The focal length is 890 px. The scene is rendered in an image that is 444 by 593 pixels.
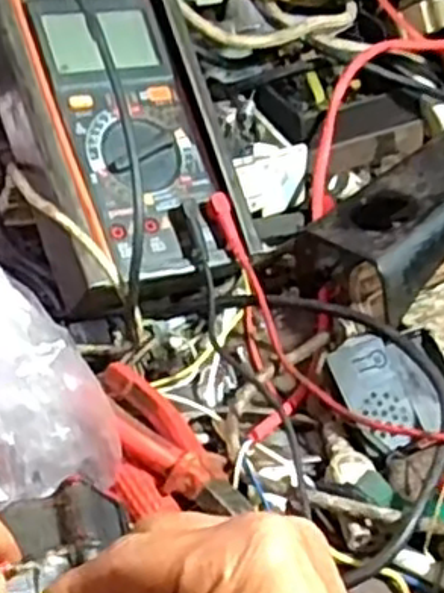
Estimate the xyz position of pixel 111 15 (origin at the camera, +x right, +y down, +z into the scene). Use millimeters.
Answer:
(-62, -158, 527)

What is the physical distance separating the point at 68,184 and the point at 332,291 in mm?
162

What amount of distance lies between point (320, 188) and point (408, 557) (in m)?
0.275

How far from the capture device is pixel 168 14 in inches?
20.74

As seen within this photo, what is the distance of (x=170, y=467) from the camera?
388mm

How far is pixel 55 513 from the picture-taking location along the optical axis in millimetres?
355

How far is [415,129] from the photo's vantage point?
2.091 ft

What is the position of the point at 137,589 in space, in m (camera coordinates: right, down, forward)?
(-0.025, 0.087, 0.263)

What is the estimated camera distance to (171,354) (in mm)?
485

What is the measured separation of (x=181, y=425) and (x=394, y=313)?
0.124 meters

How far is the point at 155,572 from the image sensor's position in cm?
25.9

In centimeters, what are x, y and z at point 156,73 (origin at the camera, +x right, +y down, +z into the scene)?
(-3.6, -12.6, 52.2)

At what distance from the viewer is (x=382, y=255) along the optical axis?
17.86 inches

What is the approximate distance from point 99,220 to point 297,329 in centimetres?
12.6

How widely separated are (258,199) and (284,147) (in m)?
0.040

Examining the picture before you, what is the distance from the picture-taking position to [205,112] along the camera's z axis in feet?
1.681

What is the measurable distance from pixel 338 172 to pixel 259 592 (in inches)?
17.05

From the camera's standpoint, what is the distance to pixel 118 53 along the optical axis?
525mm
